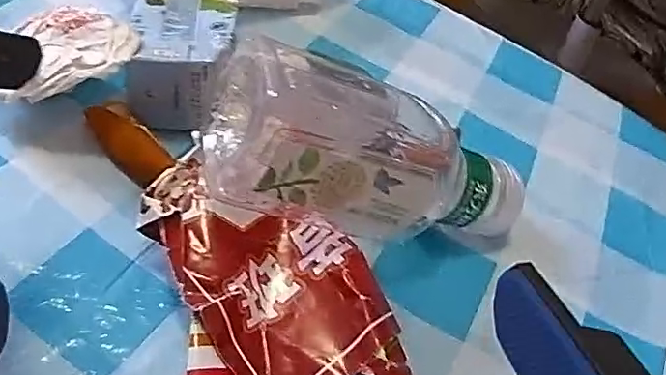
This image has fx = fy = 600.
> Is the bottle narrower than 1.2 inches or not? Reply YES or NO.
NO
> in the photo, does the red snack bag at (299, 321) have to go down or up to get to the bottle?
up
